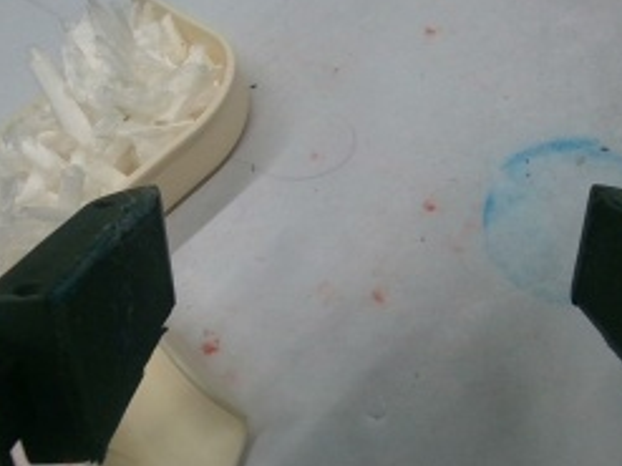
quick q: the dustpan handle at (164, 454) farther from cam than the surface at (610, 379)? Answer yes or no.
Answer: Yes.
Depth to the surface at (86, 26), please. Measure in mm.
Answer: About 184 millimetres.
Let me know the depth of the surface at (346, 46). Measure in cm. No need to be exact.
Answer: About 19 centimetres.
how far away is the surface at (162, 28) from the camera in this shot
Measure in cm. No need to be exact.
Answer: About 20 centimetres.
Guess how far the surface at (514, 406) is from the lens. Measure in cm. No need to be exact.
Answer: About 11 centimetres.
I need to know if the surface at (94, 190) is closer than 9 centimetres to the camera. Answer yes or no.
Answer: No.
